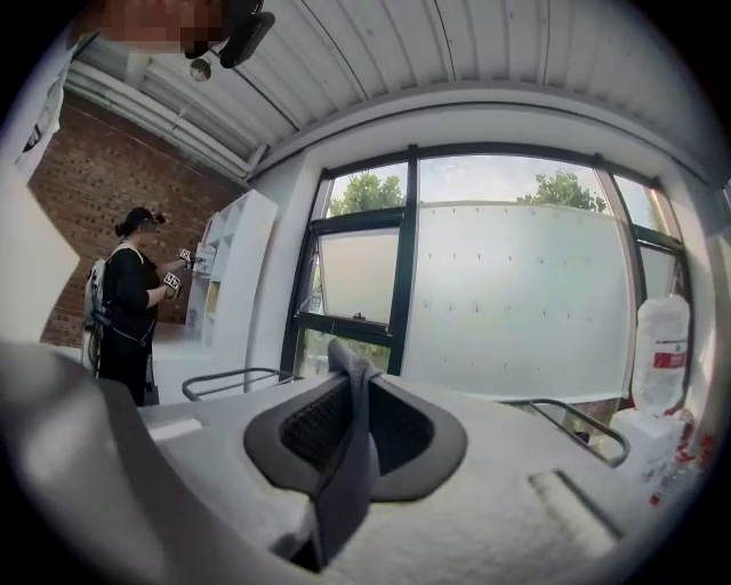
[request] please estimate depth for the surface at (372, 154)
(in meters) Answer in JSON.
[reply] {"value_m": 1.36}
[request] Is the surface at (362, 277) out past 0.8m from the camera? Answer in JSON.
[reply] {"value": true}
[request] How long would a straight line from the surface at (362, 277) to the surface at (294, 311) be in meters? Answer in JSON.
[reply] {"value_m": 0.63}
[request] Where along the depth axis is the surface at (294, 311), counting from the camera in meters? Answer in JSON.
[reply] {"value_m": 1.37}
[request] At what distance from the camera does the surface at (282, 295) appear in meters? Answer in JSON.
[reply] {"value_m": 1.32}
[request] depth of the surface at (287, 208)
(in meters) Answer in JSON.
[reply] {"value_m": 1.27}
